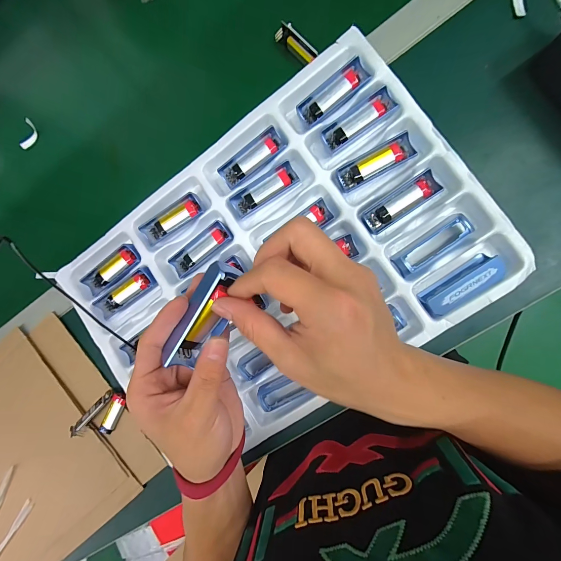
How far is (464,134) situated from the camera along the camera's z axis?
302 millimetres

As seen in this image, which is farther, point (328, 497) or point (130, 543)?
point (130, 543)

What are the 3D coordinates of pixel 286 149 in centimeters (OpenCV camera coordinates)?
(0.6, -14.5, 31.3)

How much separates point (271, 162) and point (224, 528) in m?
0.362

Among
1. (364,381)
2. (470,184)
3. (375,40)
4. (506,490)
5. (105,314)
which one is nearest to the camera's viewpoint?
(364,381)

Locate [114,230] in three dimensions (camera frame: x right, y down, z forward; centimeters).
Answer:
(-20.8, -6.2, 35.5)

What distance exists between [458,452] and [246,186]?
0.319 m

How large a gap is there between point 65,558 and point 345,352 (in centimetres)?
53.2

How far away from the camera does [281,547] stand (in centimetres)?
21.5

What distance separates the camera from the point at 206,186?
1.095 feet

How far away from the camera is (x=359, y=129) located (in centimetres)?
30.3

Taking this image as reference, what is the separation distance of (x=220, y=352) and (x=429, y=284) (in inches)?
9.41

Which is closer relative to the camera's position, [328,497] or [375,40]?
[328,497]

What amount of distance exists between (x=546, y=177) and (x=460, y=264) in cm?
11.9

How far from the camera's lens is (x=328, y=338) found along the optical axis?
14.1 cm

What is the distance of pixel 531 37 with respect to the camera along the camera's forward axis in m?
0.280

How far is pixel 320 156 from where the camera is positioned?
0.327m

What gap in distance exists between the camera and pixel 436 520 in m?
0.181

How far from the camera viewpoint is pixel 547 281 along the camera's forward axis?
291 mm

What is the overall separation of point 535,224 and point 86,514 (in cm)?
64.9

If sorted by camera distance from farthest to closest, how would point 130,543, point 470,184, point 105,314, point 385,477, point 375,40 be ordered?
point 130,543 → point 105,314 → point 375,40 → point 470,184 → point 385,477

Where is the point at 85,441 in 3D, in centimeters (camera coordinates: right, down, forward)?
(-25.9, 21.4, 37.6)

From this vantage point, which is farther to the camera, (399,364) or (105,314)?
(105,314)
